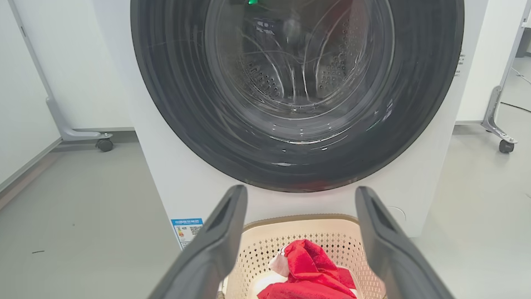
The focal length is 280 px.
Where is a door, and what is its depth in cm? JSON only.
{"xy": [295, 65], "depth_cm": 47.1}
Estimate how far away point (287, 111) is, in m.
0.502
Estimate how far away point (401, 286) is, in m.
0.067
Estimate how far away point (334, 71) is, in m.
0.474
